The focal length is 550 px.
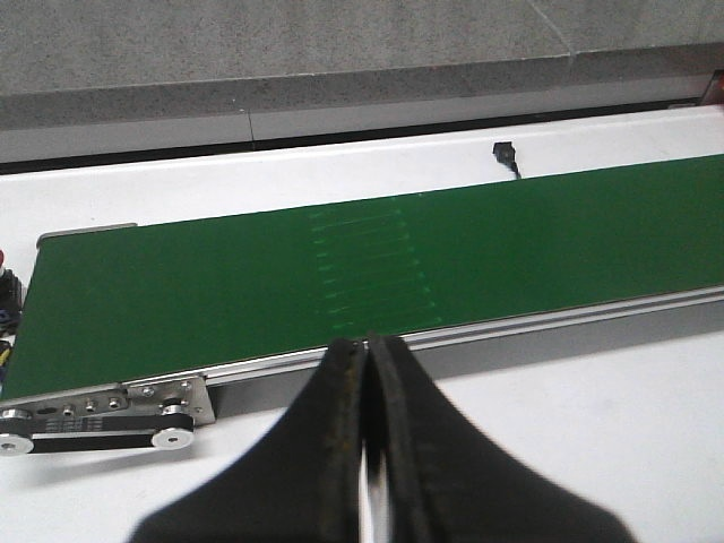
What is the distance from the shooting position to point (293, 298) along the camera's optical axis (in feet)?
1.37

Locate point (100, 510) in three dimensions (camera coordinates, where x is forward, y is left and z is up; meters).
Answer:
(0.376, 0.177, -0.178)

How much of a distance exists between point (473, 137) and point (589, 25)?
195 millimetres

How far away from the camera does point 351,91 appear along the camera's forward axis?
2.014 ft

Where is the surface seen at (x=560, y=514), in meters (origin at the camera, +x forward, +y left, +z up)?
(0.060, -0.021, -0.028)

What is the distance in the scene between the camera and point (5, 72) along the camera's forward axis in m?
0.58

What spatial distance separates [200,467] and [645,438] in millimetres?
328

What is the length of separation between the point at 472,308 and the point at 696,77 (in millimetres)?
514

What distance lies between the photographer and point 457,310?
0.41 meters

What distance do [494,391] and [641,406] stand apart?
0.11m

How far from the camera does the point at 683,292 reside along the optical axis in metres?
0.43

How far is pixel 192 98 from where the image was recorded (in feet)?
1.93

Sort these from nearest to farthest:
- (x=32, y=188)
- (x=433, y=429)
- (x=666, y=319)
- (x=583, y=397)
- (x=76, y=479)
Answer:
(x=433, y=429)
(x=76, y=479)
(x=583, y=397)
(x=666, y=319)
(x=32, y=188)

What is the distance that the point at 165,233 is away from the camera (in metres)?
0.46

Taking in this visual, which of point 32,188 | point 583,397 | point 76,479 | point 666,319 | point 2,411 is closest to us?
point 2,411

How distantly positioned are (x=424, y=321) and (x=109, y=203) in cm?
37.1

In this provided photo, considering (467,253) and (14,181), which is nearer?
(467,253)

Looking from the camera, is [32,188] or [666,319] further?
[32,188]

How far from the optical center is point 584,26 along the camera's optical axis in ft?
2.22

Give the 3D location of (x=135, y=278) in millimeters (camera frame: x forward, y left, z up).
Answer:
(428, 175, -25)

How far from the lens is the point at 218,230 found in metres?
0.47

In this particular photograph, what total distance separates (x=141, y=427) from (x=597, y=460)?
1.053 feet

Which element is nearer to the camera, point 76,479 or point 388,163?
point 76,479
